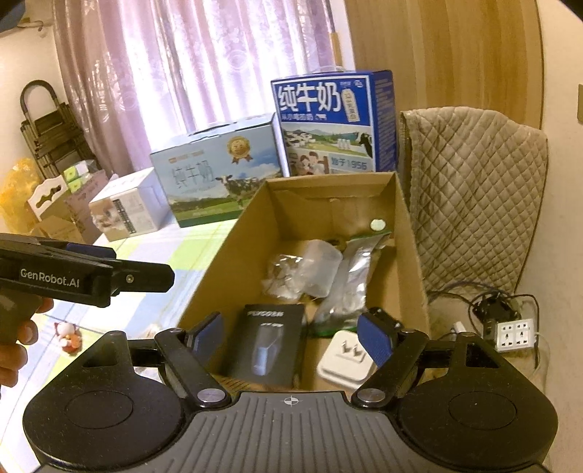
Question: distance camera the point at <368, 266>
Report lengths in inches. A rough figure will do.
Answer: The depth is 14 in.

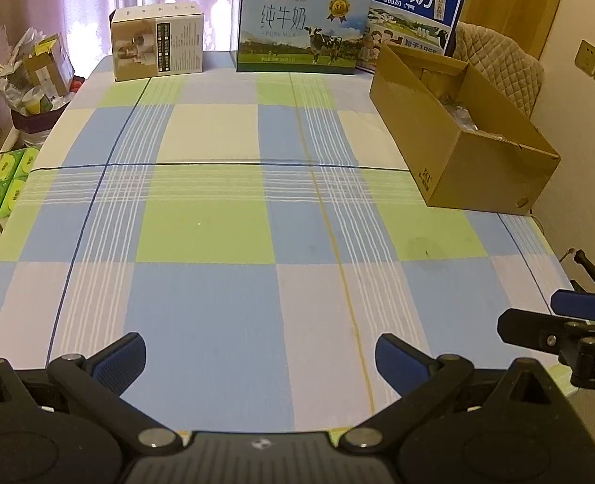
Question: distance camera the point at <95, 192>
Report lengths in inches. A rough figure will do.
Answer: The depth is 16 in.

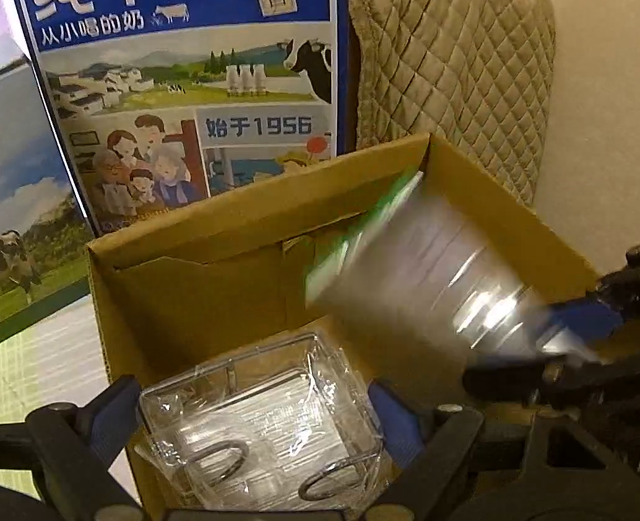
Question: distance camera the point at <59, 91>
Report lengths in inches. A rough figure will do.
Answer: The depth is 11 in.

